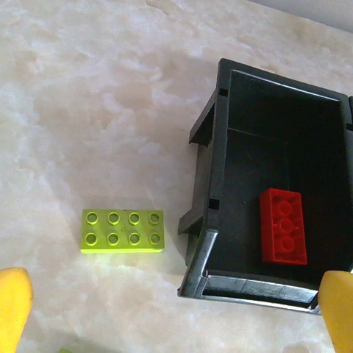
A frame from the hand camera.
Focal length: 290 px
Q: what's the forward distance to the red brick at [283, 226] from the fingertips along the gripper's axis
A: 14 cm.
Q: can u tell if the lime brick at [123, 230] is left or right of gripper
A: Left.
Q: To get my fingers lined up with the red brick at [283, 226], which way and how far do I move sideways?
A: 10 cm right.
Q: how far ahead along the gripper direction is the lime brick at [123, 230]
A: 11 cm.
